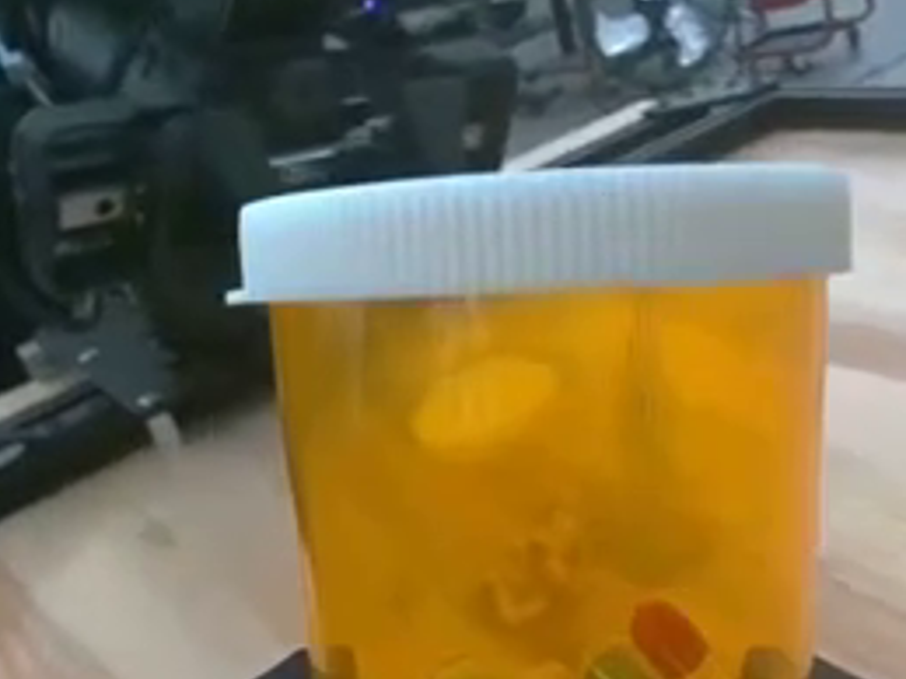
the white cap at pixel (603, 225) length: 4.2 cm
